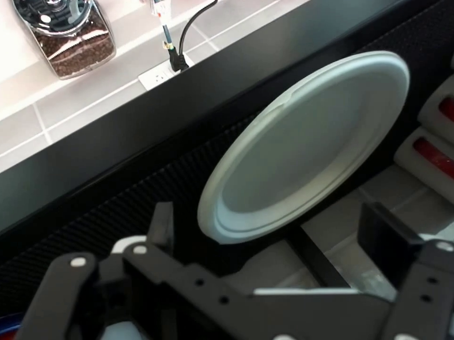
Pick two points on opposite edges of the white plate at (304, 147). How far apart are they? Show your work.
Physical span ≈ 20.3 cm
Opposite edges: (207, 236), (399, 56)
Apparent span = sqrt((399 - 207)^2 + (236 - 56)^2) = 263 px
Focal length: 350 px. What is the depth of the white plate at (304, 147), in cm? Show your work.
Depth = focal length * physical span / apparent span = 350 * 20.3 / 263 = 27.0 cm
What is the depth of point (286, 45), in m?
0.243
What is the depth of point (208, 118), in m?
0.227
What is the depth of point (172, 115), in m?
0.230
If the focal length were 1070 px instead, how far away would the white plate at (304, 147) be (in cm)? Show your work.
Depth = focal length * physical span / apparent span = 1070 * 20.3 / 263 = 82.6 cm
